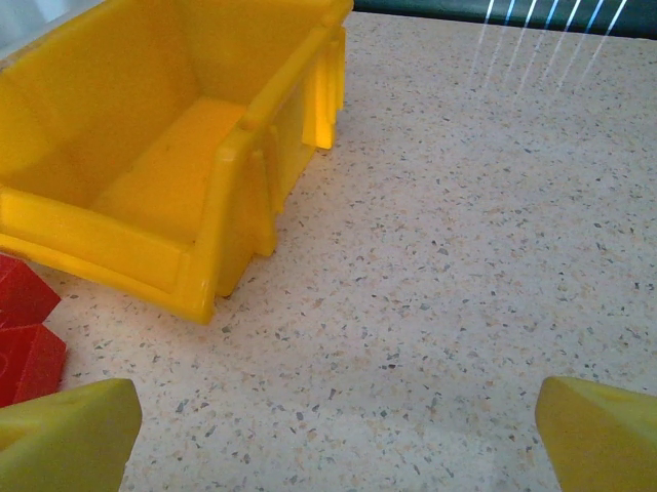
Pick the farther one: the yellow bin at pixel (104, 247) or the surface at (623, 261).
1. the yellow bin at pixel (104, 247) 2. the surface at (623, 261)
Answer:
2
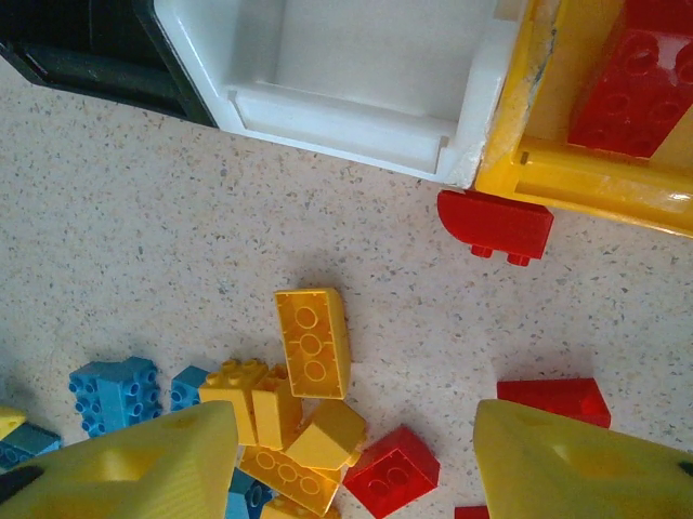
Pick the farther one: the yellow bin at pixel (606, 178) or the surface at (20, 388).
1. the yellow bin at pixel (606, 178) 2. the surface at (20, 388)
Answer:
2
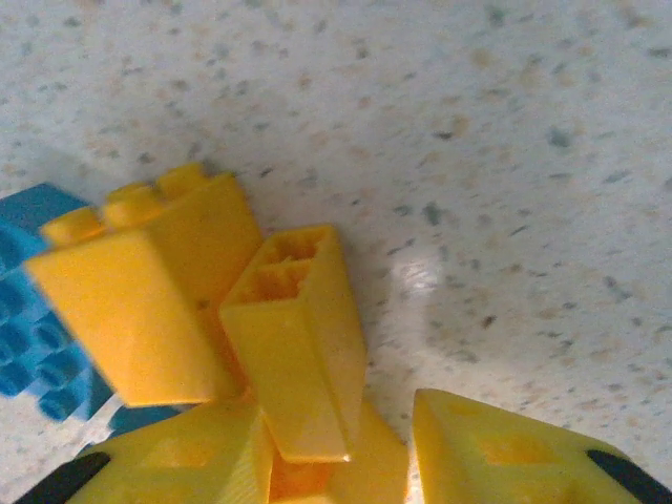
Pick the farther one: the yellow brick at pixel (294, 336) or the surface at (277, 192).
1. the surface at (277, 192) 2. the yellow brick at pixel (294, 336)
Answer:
1
